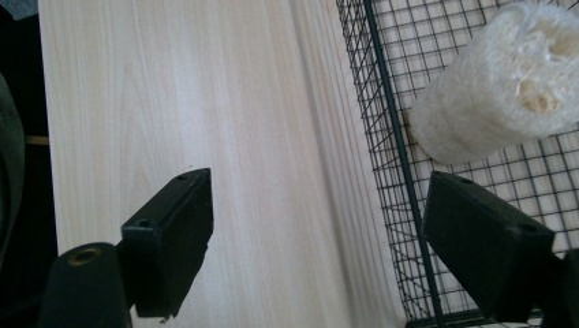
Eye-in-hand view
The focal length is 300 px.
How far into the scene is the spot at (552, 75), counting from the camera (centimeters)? 13.7 cm
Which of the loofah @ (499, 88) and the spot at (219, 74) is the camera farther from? The spot at (219, 74)
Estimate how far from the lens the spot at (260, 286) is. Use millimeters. 212 mm
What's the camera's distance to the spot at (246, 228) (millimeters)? 217 mm
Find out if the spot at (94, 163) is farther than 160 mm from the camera Yep
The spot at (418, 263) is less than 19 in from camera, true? Yep
